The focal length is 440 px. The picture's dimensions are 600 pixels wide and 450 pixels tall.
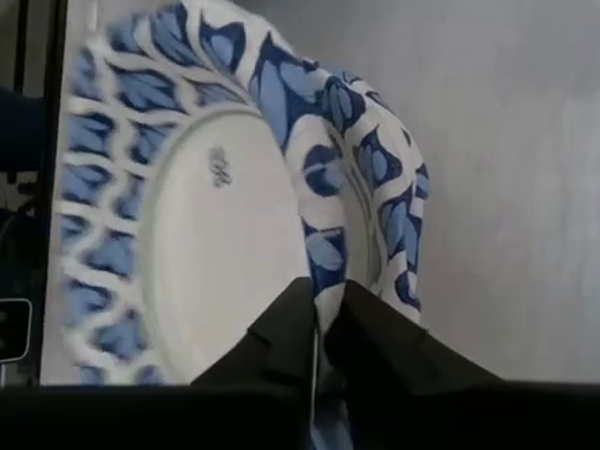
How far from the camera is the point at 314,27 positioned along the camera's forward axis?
0.241 metres

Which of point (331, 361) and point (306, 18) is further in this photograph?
point (306, 18)

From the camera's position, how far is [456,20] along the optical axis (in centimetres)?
21.1

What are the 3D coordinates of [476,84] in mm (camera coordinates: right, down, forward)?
(81, -65, 203)

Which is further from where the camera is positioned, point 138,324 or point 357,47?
point 357,47

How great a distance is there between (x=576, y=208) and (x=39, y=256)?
340 millimetres

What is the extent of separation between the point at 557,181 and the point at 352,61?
0.115 metres

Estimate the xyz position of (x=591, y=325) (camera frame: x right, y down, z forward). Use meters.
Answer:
(0.111, 0.038, 0.171)

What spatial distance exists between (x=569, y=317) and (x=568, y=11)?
0.128 m

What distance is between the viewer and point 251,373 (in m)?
0.060

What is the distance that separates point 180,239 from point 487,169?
5.38 inches

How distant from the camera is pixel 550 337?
0.584 ft

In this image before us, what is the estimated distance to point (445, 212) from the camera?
0.203 m

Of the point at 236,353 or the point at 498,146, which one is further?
the point at 498,146

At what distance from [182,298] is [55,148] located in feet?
0.736

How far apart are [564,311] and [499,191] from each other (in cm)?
5.4

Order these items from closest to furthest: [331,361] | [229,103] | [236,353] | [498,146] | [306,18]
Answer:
1. [236,353]
2. [331,361]
3. [229,103]
4. [498,146]
5. [306,18]

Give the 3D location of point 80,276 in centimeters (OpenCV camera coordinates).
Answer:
(-9.1, 2.1, 17.4)

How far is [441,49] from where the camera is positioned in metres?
0.212

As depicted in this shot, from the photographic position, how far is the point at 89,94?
0.528 ft

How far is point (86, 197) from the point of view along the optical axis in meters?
0.175

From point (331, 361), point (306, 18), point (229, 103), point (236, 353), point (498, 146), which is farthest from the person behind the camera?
point (306, 18)

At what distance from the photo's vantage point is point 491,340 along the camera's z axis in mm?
188
